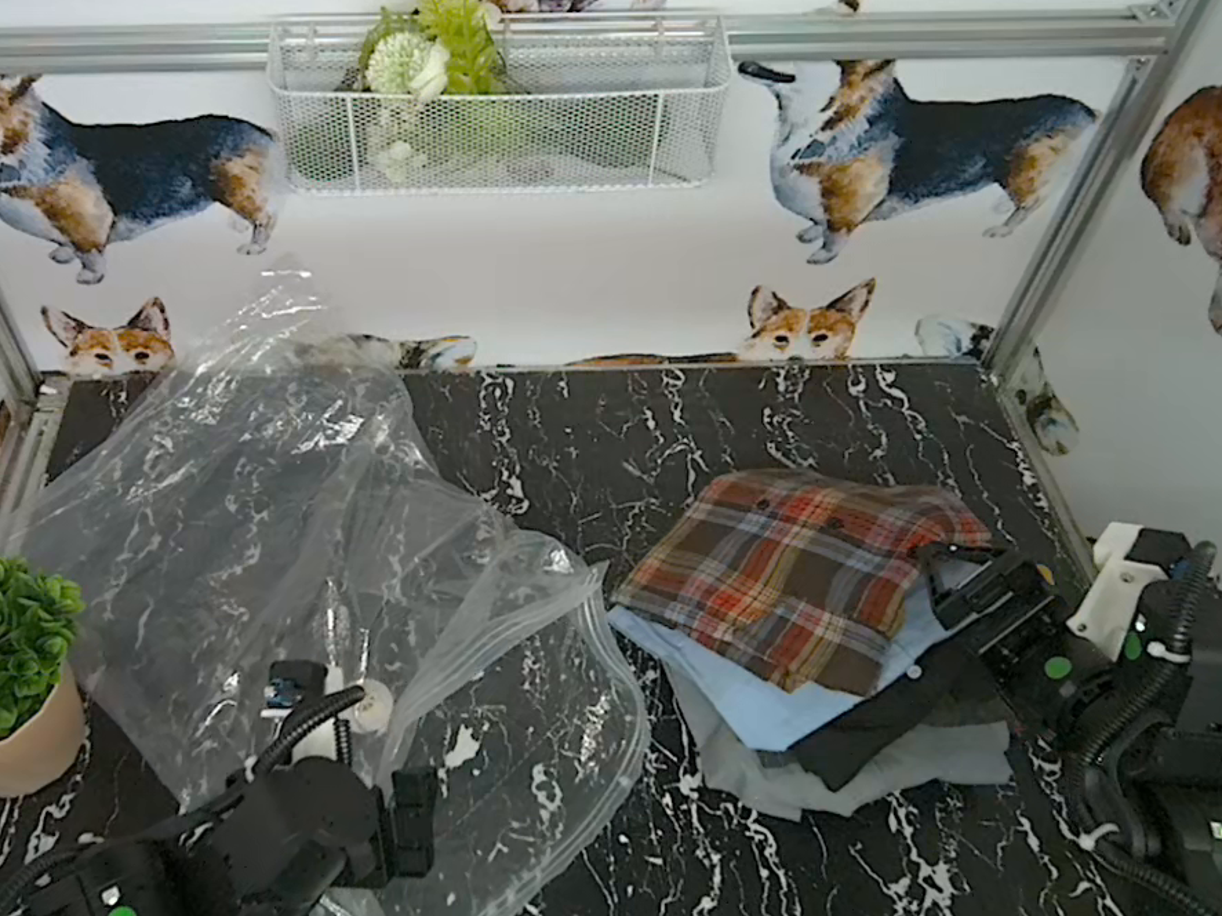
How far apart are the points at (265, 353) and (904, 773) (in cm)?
76.5
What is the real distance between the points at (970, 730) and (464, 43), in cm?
72.1
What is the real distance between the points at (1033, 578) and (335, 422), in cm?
71.3
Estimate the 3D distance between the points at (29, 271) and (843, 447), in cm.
93.5
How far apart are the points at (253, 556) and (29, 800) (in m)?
0.305
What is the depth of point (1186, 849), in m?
0.501
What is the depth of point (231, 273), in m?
1.137
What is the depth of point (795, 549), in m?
0.900
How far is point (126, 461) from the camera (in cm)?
113.6
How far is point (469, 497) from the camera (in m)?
1.123
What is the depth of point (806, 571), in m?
0.891
